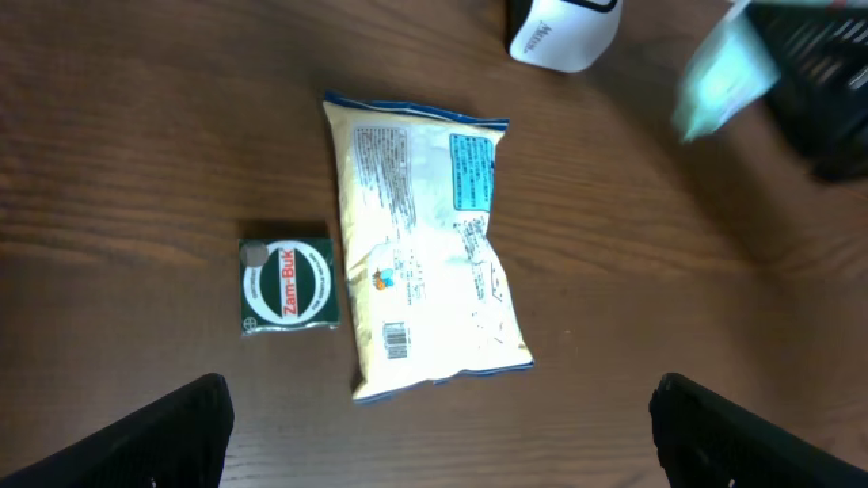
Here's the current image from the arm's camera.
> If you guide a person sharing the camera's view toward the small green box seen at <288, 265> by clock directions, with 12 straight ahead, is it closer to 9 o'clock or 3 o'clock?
9 o'clock.
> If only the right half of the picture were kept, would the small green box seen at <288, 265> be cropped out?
Yes.
